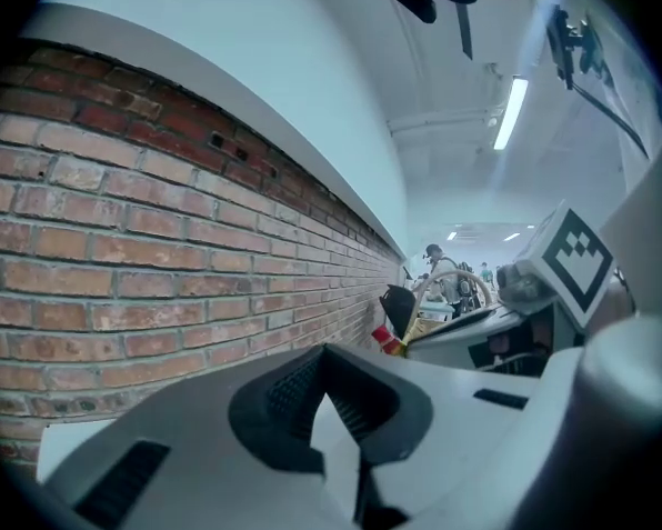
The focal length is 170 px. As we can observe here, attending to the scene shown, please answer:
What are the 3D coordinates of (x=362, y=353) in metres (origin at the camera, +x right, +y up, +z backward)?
(0.019, -0.052, -0.090)

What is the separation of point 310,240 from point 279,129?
0.402 m

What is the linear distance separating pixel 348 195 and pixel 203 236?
23.96 inches

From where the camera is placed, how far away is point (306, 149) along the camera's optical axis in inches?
17.02

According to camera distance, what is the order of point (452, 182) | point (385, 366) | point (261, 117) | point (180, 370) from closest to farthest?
point (385, 366)
point (180, 370)
point (261, 117)
point (452, 182)

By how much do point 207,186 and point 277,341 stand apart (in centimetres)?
49.1

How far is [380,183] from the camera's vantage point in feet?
3.637

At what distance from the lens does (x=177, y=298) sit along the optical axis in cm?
26.3

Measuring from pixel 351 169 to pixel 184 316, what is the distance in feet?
2.463

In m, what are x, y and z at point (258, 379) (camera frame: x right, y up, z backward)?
(-0.030, -0.048, -0.059)

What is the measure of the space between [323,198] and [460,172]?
3.550m

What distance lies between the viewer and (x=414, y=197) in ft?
10.222

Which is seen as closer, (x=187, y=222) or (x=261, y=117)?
(x=187, y=222)

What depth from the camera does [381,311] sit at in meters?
1.853

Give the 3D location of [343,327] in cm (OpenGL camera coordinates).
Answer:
(7.7, -37.0, -96.4)

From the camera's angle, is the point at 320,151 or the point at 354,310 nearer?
the point at 320,151

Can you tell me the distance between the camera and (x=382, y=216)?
113.6 centimetres

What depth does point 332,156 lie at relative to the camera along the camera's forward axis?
510 mm

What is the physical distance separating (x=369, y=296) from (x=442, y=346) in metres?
1.302

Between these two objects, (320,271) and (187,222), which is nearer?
(187,222)

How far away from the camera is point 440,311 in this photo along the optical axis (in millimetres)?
1784

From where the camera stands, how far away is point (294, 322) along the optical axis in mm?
590

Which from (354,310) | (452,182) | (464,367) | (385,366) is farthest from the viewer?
(452,182)
